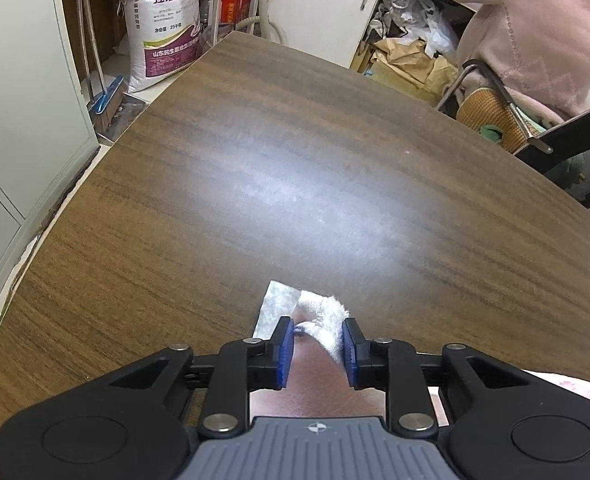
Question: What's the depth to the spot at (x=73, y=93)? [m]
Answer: 0.816m

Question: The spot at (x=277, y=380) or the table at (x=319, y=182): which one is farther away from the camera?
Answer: the table at (x=319, y=182)

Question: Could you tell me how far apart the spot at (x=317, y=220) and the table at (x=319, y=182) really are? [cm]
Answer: 3.4cm

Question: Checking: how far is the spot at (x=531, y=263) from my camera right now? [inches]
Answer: 10.2in

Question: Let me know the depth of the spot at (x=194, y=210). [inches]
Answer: 8.7in

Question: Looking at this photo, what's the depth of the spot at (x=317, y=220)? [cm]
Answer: 23.5cm

